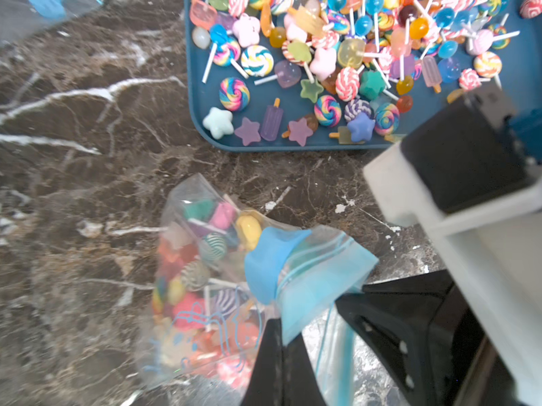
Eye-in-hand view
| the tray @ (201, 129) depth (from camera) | 7.1 in. |
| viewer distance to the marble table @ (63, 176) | 7.1 in. |
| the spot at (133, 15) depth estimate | 7.8 in. |
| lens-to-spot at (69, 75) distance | 7.4 in. |
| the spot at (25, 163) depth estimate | 7.0 in. |
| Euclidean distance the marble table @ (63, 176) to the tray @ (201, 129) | 4.3 in. |
